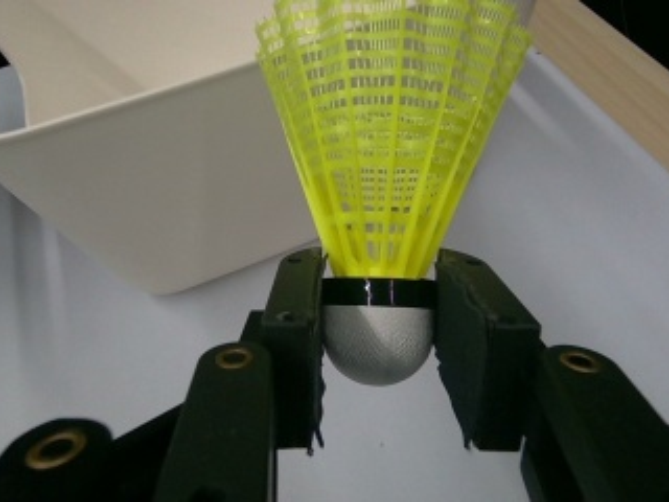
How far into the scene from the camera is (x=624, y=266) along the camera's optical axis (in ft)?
0.875

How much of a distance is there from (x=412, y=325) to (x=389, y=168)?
0.032 meters

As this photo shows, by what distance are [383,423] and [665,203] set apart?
226 mm

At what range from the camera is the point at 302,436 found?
2.99 inches

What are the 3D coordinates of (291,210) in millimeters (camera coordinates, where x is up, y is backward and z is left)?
(22, -241, 23)

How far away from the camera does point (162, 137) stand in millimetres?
165

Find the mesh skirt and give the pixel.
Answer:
(391, 126)

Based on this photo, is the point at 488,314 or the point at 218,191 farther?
the point at 218,191

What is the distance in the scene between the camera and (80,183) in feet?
0.559

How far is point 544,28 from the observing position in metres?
0.410

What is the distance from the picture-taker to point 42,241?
305 mm

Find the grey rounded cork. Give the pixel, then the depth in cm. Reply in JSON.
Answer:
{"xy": [377, 344], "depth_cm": 9.1}

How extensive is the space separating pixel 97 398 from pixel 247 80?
0.197 metres

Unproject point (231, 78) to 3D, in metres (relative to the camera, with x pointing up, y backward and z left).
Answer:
(0.059, -0.155, 0.035)

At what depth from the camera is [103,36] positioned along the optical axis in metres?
0.295

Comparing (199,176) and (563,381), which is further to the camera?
(199,176)

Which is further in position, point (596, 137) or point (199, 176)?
point (596, 137)

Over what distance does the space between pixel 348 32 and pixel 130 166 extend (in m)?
0.118

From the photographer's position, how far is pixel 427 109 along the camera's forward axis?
0.286 ft
